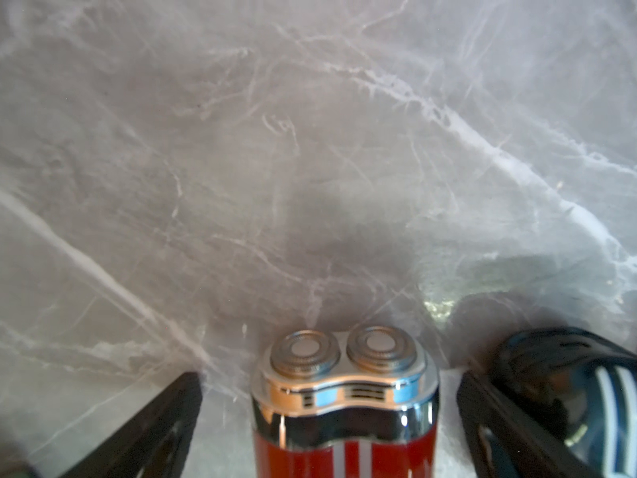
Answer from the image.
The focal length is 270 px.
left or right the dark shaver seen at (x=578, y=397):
Right.
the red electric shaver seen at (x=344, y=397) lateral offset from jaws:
0.003 metres right.
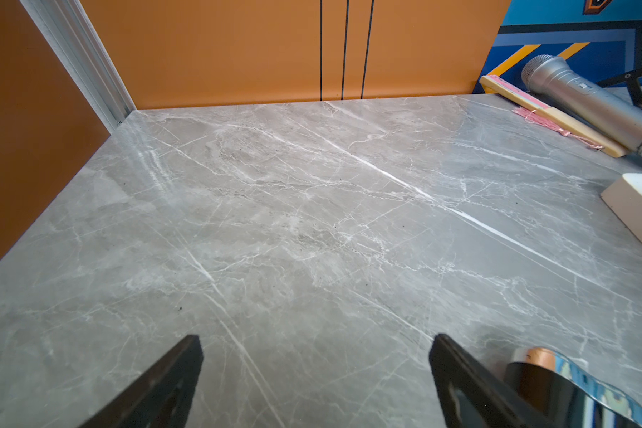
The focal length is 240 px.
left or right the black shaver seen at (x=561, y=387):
Right.
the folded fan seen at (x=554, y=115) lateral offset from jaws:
0.324 metres right.
